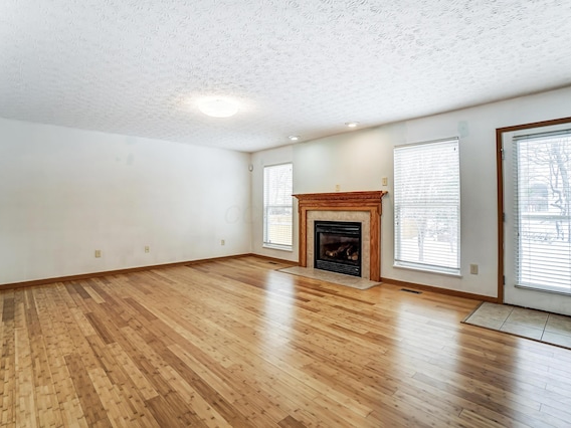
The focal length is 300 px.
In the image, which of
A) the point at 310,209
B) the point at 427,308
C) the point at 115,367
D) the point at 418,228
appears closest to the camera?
the point at 115,367

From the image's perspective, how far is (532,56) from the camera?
8.33 ft

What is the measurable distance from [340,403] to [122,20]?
287 centimetres

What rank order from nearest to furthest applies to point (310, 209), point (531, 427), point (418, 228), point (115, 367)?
point (531, 427)
point (115, 367)
point (418, 228)
point (310, 209)

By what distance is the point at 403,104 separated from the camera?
3.73 m

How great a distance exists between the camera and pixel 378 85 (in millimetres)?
3159

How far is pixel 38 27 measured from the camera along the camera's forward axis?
7.05 feet

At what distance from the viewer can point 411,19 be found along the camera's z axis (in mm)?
2053

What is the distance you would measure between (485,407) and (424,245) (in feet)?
9.04

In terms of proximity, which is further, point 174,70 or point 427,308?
point 427,308

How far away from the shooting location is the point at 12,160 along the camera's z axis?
438 centimetres

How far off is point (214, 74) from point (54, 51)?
4.23ft

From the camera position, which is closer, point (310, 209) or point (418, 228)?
point (418, 228)

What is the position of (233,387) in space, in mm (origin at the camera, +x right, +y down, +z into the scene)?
(-332, 1116, 1924)

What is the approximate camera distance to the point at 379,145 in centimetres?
469

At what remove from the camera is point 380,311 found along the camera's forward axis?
10.9ft

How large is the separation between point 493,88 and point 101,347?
15.0ft

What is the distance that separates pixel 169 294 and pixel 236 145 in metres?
3.41

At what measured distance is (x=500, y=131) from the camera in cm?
355

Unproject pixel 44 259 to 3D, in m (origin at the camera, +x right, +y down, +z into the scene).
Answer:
(-3.70, 0.70, 4.62)

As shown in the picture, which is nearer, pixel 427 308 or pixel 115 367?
pixel 115 367

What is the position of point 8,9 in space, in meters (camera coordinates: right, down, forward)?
(-1.79, -1.33, 1.95)

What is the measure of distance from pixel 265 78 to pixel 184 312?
104 inches
